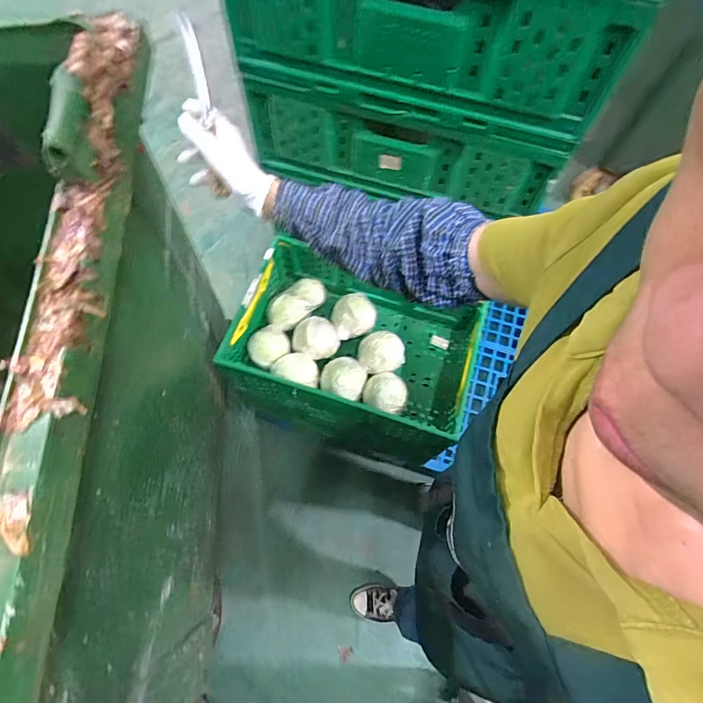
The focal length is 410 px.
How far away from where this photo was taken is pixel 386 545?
139.9 cm

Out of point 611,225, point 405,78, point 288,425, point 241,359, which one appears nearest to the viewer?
point 611,225

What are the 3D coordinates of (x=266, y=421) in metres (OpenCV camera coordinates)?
(-0.289, 0.240, 1.406)

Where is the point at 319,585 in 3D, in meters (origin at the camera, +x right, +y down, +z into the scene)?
(-0.102, 0.758, 1.337)

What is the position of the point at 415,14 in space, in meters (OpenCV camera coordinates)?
(0.092, -0.483, 0.590)

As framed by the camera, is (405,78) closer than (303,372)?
Yes

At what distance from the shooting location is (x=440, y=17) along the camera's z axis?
57.5 cm

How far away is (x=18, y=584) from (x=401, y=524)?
124.1cm

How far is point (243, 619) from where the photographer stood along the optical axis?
1.250m

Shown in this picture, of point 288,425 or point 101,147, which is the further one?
point 288,425

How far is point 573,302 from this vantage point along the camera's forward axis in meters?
0.292

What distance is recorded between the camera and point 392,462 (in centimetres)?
145.9

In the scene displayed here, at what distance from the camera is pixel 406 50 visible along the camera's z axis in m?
0.626

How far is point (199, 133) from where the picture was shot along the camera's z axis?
1.761ft

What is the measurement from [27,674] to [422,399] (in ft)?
3.258

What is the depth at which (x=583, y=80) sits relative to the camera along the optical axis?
1.869 ft

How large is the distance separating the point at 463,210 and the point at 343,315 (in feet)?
2.509

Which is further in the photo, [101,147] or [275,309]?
[275,309]

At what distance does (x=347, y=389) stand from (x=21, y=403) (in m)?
0.776

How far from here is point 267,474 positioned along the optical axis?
1406 millimetres

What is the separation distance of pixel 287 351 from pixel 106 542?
70.3cm

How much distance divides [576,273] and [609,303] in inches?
1.66

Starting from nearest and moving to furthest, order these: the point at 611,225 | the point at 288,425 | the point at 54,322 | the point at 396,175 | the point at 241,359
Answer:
the point at 611,225
the point at 54,322
the point at 396,175
the point at 241,359
the point at 288,425
